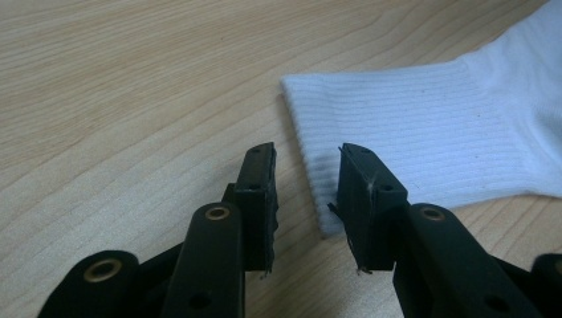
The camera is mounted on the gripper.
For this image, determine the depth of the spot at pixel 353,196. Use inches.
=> 3.3 inches
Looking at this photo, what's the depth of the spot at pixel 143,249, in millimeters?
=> 101 millimeters
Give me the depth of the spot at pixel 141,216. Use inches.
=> 4.2 inches
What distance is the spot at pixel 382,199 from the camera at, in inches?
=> 2.8 inches
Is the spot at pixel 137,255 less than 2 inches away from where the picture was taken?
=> No
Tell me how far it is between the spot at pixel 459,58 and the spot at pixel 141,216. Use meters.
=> 0.168 meters
